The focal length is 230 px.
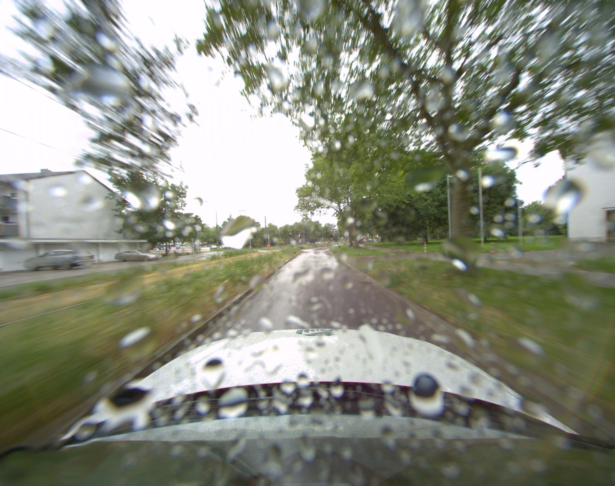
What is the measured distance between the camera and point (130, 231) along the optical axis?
107 feet

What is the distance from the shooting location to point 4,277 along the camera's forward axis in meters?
14.7

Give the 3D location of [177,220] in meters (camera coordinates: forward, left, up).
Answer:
(35.35, 20.69, 3.15)

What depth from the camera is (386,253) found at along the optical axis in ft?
67.4

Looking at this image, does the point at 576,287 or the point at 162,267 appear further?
the point at 162,267

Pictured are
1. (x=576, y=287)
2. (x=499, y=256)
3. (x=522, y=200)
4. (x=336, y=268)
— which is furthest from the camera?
(x=522, y=200)

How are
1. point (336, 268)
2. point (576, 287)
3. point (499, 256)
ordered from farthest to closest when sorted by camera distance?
point (499, 256), point (336, 268), point (576, 287)

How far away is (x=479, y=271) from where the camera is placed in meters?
7.50

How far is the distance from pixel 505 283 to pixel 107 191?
45.2 m

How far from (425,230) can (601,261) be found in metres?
24.8

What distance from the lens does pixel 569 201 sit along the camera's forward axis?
22662 mm

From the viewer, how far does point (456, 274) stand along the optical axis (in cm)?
745

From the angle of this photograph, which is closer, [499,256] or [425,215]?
[499,256]

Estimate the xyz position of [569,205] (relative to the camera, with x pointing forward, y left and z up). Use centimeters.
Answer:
(2267, -2539, 347)

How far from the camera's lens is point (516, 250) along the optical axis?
1744cm

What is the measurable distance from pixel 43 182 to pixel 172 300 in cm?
3482

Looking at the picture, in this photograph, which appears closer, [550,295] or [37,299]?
[550,295]

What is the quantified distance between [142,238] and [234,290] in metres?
34.2

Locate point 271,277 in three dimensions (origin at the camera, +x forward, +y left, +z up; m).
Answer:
(10.43, 1.85, -1.62)

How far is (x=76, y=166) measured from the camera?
371 cm

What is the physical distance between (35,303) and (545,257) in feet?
71.0

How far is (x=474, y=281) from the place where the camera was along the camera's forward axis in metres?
6.66

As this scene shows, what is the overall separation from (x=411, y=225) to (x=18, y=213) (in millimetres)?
46617
